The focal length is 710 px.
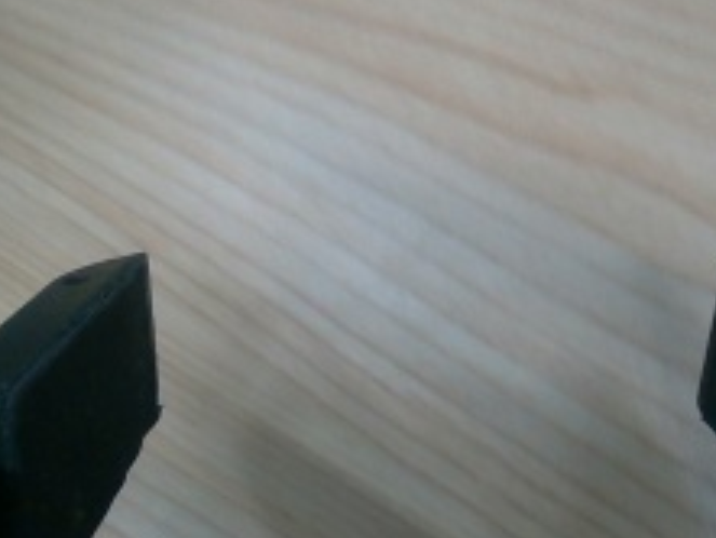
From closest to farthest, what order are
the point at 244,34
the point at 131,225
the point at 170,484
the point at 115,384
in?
the point at 115,384 < the point at 170,484 < the point at 131,225 < the point at 244,34

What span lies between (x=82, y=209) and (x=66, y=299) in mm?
70

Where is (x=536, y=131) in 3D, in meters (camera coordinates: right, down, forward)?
(0.036, -0.028, 0.141)

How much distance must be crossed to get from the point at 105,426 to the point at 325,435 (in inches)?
1.76

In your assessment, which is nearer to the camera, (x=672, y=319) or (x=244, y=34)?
(x=672, y=319)

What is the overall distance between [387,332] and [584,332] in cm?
3.4

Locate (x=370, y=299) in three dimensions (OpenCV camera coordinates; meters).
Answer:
(0.002, 0.006, 0.128)

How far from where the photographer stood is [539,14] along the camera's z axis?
0.155m

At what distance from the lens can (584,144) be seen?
0.454 ft

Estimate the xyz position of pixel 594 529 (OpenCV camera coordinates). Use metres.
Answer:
(0.036, 0.039, 0.106)

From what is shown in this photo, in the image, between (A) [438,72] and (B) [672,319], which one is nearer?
(B) [672,319]

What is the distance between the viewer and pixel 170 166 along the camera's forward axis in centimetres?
14.7

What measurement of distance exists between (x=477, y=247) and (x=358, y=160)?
0.031m

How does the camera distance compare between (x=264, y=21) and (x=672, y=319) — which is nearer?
(x=672, y=319)

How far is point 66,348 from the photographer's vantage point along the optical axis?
7.2 cm

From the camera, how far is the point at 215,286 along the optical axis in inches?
5.21

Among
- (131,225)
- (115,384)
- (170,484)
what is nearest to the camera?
(115,384)

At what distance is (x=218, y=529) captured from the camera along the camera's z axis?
11.2cm

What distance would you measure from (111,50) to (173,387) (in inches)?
3.41

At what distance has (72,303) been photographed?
7.9 cm

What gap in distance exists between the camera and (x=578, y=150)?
13.8cm

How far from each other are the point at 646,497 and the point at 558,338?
1.11 inches

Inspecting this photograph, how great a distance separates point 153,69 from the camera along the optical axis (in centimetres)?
16.0
